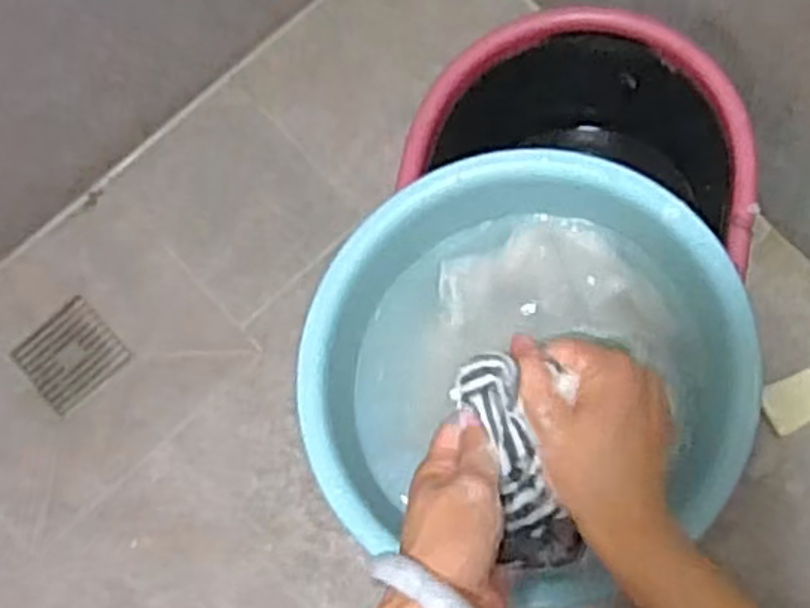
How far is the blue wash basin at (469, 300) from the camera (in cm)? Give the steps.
Endpoints: (296, 353), (761, 353)
Real size: about 30.3 cm
Apparent size = 761 - 296 = 465 px
Focal length: about 920 px
Depth = focal length * real size / apparent size = 920 * 30.3 / 465 = 59.9 cm
